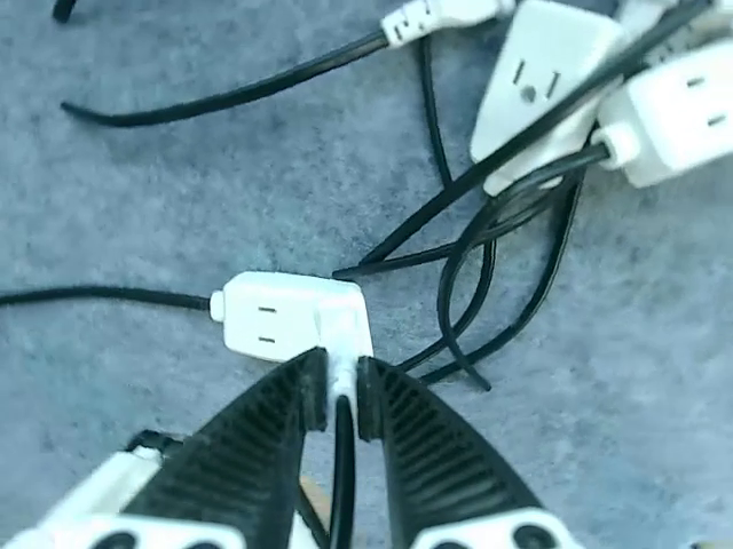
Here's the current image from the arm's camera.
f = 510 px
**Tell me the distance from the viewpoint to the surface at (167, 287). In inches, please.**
8.4

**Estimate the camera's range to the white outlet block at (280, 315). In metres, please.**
0.185

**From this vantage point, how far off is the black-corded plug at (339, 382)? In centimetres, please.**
13.0

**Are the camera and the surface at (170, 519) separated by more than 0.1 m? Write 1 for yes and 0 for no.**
0

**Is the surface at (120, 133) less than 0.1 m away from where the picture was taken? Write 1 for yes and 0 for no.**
0

